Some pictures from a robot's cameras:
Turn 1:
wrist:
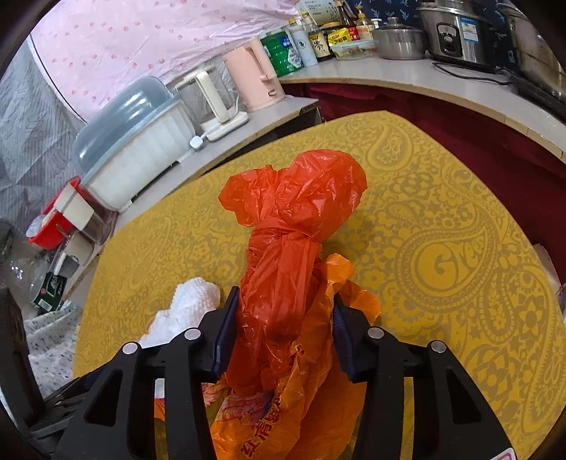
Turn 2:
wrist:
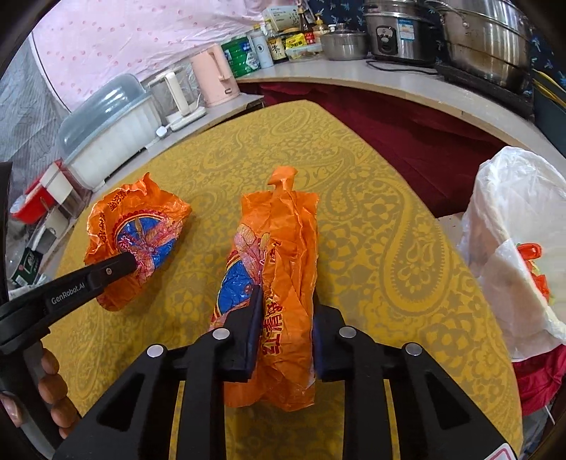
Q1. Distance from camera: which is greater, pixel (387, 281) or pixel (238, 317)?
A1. Pixel (387, 281).

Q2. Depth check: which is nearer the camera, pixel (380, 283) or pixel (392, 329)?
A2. Pixel (392, 329).

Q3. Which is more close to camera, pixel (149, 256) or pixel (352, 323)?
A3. Pixel (352, 323).

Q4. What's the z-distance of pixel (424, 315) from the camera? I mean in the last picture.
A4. 118 mm.

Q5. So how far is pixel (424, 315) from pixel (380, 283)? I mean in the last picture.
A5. 40 mm.

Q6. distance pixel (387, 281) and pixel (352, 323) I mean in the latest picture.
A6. 39 mm.

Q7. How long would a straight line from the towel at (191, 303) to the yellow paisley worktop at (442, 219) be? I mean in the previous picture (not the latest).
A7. 218 mm.

